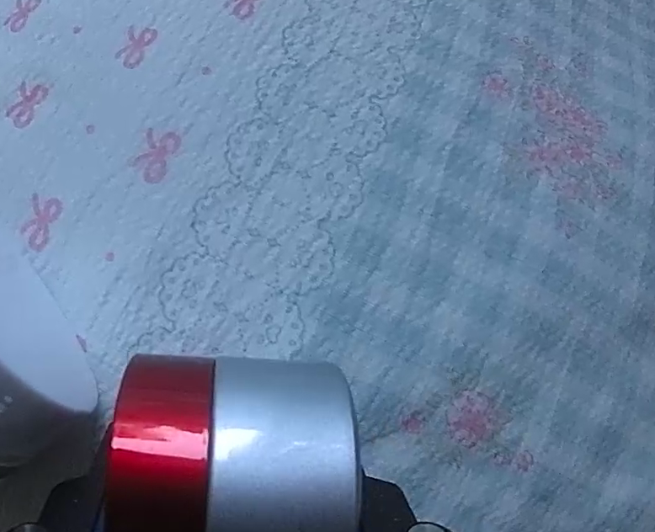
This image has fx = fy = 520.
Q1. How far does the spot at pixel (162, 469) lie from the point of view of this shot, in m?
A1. 0.076 m

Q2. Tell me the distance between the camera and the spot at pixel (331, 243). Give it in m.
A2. 0.130 m

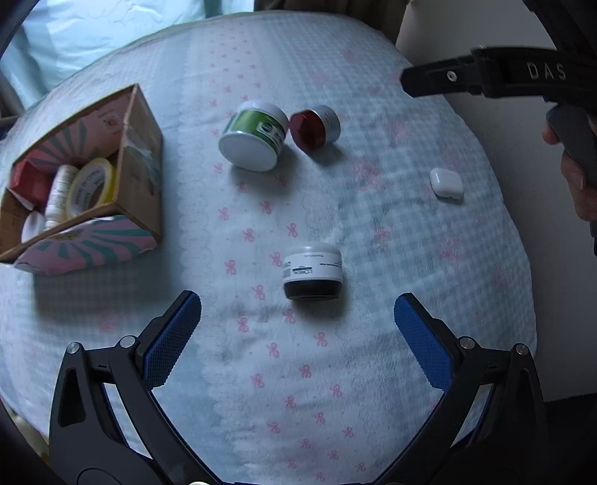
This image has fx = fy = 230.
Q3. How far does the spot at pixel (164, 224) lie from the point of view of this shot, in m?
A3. 0.258 m

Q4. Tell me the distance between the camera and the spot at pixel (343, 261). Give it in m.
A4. 0.261 m

